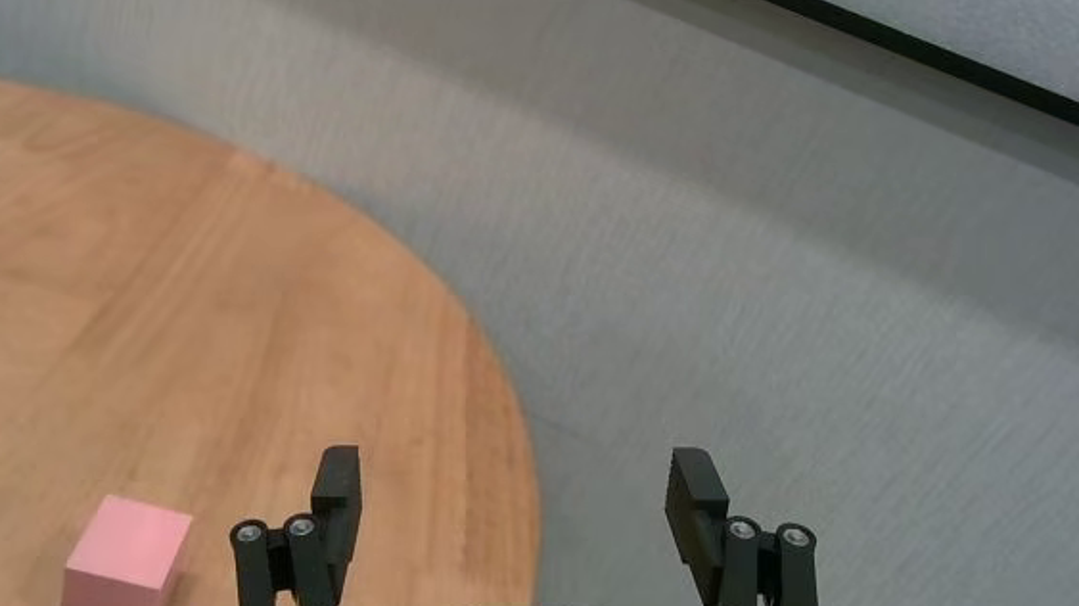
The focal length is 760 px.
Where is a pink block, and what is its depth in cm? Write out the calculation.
Position in the image: (123, 560)
Opposite edges: (72, 555), (174, 582)
Apparent size = sqrt((174 - 72)**2 + (582 - 555)**2) = 106 px
Actual size ~ 3.2 cm
Depth = focal length * actual size / apparent size = 760 * 3.2 / 106 = 22.9 cm
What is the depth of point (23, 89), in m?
0.560
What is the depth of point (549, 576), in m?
0.682
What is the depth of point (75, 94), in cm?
61.6
